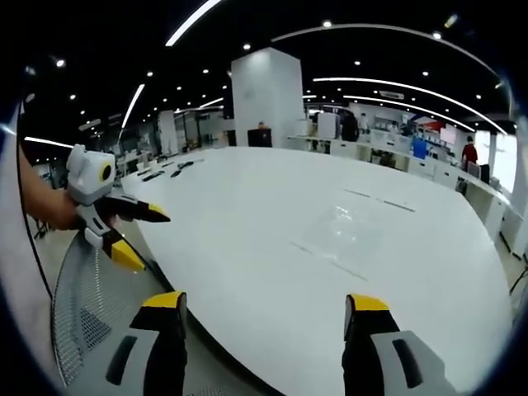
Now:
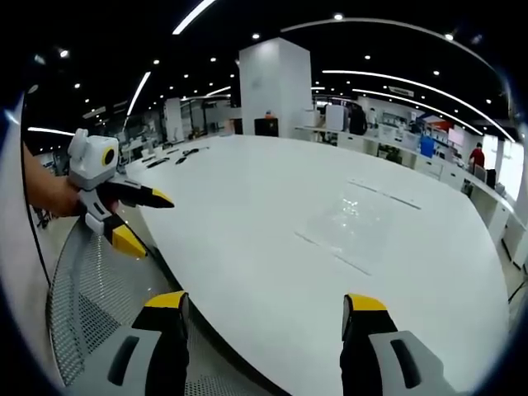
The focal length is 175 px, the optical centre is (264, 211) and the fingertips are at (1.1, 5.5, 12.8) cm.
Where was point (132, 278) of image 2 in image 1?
[131, 291]
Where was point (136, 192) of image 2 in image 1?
[133, 207]
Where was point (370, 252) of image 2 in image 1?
[365, 257]
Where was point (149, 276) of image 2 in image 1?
[148, 289]
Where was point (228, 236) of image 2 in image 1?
[224, 248]
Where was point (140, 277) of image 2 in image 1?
[139, 290]
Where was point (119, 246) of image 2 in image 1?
[118, 260]
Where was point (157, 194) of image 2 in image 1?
[153, 208]
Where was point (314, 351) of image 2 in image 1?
[312, 354]
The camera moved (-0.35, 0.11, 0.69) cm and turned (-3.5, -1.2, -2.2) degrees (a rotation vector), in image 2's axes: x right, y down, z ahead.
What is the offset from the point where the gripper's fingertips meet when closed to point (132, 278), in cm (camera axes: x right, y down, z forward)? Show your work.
In image 1: (131, 291)
Lens distortion: too large to triangulate
Depth by eye ≈ 20.9 cm
Right of the camera ≈ -21.6 cm
Down from the camera ≈ 10.9 cm
From the fingertips = (right, down, depth) - fingertips = (-21.6, 10.9, 20.9) - (1.1, 5.5, 12.8) = (-22.7, 5.4, 8.1) cm
Would the fingertips close on that exact spot? no
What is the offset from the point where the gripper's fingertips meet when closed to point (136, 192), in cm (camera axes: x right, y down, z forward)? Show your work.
In image 1: (133, 207)
Lens distortion: too large to triangulate
Depth by eye ≈ 23.3 cm
Right of the camera ≈ -21.4 cm
Down from the camera ≈ -3.2 cm
From the fingertips = (right, down, depth) - fingertips = (-21.4, -3.2, 23.3) - (1.1, 5.5, 12.8) = (-22.5, -8.7, 10.5) cm
Would the fingertips close on that exact spot? no
